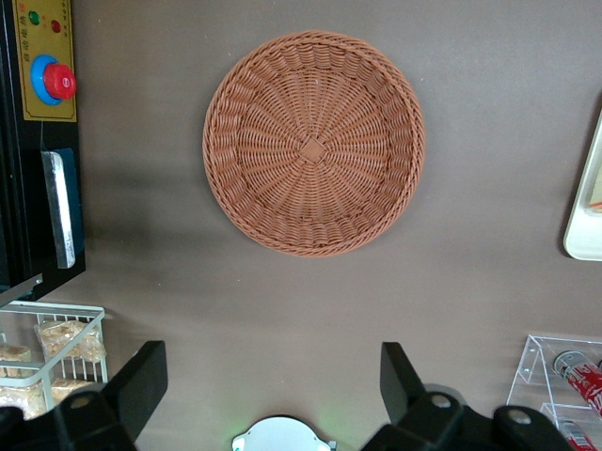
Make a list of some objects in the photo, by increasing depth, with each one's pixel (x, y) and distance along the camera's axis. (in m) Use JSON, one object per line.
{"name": "black toaster oven", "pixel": [41, 232], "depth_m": 0.461}
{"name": "white wire basket", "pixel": [43, 371], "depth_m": 0.482}
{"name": "plastic-wrapped bread", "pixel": [30, 399], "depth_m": 0.485}
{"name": "round wicker basket", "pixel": [313, 142], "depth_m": 0.515}
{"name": "white tray", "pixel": [583, 234], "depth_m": 0.550}
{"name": "red soda can", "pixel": [574, 367], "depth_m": 0.597}
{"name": "plastic-wrapped bread", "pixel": [54, 336], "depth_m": 0.599}
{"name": "plastic-wrapped bread", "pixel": [61, 388], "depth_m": 0.627}

